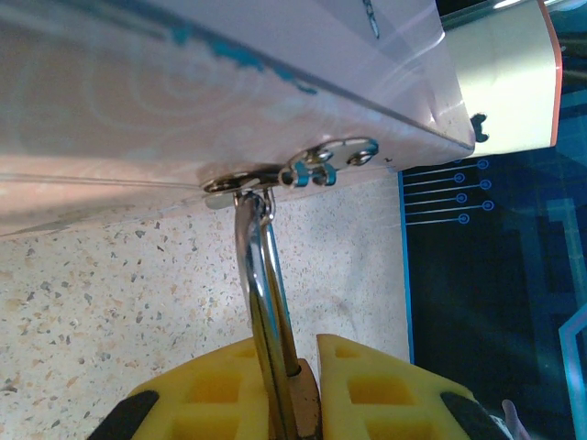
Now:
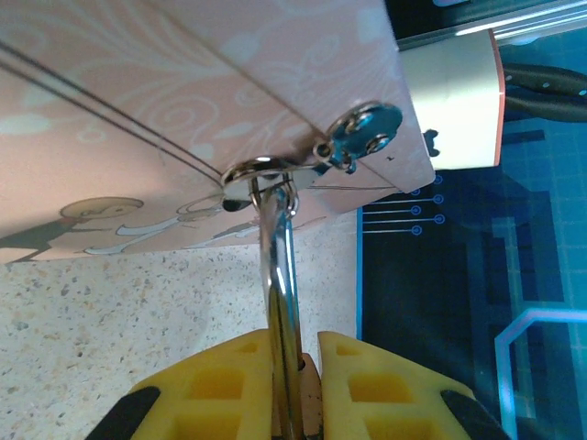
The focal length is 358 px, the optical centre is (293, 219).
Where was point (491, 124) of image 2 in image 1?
[546, 102]
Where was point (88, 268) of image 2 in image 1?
[159, 293]
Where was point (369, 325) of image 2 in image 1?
[419, 320]
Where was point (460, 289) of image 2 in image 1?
[516, 278]
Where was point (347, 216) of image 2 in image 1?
[389, 209]
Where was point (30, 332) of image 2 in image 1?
[114, 361]
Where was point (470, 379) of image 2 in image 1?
[534, 372]
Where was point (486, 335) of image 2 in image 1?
[549, 325]
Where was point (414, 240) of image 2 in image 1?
[461, 229]
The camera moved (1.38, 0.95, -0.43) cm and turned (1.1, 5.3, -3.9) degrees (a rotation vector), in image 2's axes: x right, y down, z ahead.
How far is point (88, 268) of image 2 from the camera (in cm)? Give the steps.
In image 1: (159, 293)
Lens distortion: small
Without the rotation = (159, 293) rotated by (-1.1, -5.3, 3.9) degrees = (114, 293)
Disparity in x = 114 − 88 = 26 px
Pixels from centre = 114 − 293 = -179 px
Depth = (focal length × move right − pixels from centre × move ahead) / disparity = (358 × 1.38 − (-179) × (-0.43)) / 26 = (494.04 − 76.97) / 26 = 417.07 / 26 = 16.0 cm
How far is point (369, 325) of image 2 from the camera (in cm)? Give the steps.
In image 1: (419, 320)
Lens distortion: small
Without the rotation = (419, 320) rotated by (-1.1, -5.3, 3.9) degrees = (376, 332)
Disparity in x = 376 − 369 = 7 px, too small to triangulate
Estimated depth ≈ 62.5 cm
